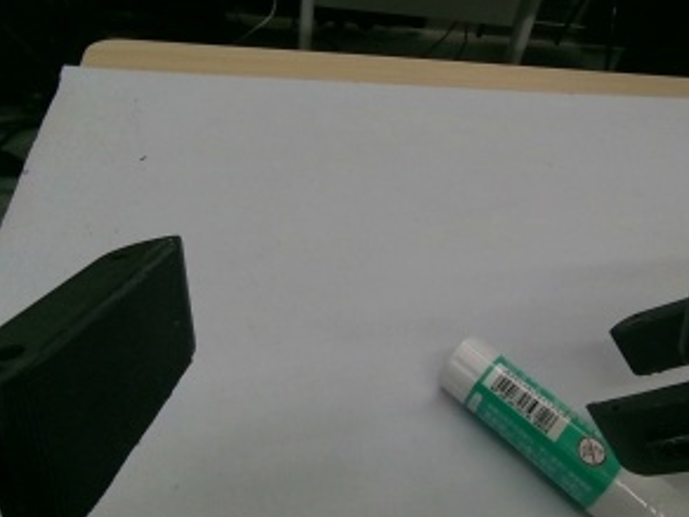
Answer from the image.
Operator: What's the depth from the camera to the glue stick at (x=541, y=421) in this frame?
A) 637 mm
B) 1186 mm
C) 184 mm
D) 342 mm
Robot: C
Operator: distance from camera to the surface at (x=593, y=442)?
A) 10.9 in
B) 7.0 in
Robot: B
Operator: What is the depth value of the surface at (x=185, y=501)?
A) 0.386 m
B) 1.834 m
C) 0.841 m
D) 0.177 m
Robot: D
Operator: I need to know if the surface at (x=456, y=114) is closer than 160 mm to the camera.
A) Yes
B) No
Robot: B
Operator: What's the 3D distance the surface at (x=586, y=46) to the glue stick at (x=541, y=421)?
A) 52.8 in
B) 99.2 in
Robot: B
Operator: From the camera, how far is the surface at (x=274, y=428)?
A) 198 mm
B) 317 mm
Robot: A
